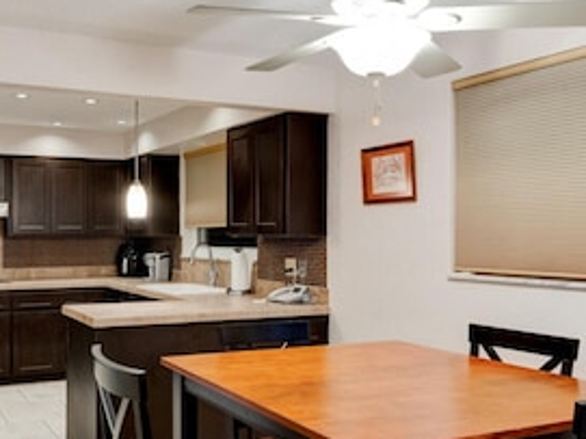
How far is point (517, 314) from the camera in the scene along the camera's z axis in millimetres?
3181

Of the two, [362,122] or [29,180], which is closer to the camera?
[362,122]

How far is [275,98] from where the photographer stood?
4001 millimetres

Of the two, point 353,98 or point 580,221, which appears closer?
point 580,221

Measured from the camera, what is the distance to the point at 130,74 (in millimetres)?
3497

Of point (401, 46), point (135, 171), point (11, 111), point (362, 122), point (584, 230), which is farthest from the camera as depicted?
point (135, 171)

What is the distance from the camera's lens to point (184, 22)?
10.7ft

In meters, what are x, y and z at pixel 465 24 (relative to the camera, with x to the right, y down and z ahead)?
(0.54, -0.64, 2.23)

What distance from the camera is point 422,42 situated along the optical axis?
7.07 feet

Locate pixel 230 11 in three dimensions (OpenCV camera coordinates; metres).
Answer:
(-0.20, -0.65, 2.00)

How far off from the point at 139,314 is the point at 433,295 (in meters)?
1.58

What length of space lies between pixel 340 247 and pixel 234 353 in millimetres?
1721

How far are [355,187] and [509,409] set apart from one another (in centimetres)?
227

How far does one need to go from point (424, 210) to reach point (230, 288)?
2053 millimetres

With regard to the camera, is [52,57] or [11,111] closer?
[52,57]

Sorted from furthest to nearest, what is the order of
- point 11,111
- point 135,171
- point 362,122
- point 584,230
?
point 135,171
point 11,111
point 362,122
point 584,230

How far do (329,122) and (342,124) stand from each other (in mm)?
142

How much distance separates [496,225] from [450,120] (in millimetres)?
600

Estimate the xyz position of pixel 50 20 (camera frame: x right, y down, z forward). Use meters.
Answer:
(-1.23, -1.01, 3.06)

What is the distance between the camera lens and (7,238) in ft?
19.7

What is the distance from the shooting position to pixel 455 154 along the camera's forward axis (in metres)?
3.50

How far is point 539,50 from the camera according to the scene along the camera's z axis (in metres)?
3.10

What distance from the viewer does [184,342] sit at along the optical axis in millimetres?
3674
